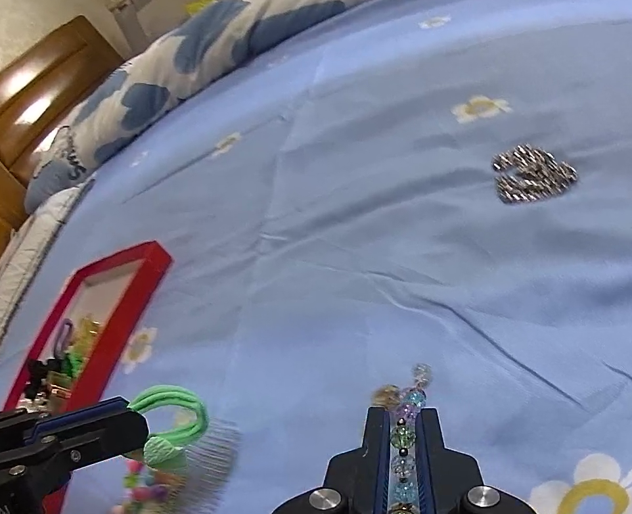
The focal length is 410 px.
distant one of the spot at (297, 273), the spot at (192, 72): spot at (192, 72)
foreground pick, the spot at (350, 44) vs the spot at (173, 328): spot at (173, 328)
the spot at (527, 107) depth from viewpoint (centimeters): 27
the spot at (245, 190)/the spot at (449, 461) closer to camera: spot at (449, 461)
